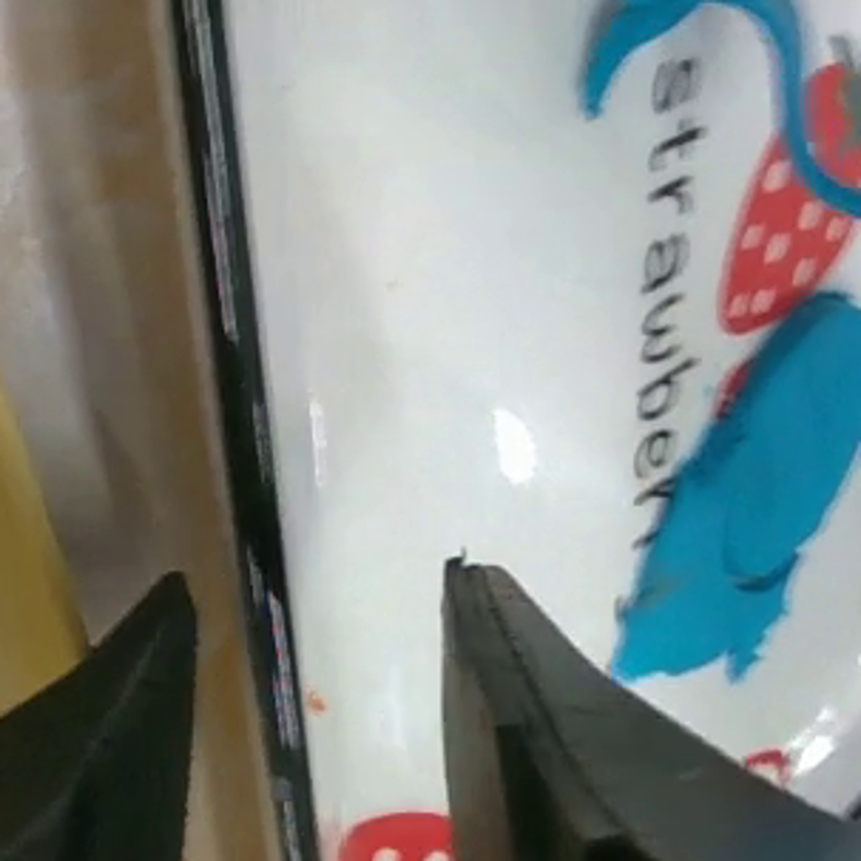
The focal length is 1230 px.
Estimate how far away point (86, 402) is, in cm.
13.9
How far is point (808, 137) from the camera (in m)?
0.229
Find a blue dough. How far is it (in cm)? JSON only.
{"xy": [762, 478], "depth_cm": 25.5}
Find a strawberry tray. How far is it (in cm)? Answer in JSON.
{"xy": [512, 268], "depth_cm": 18.1}
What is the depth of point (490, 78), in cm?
16.4
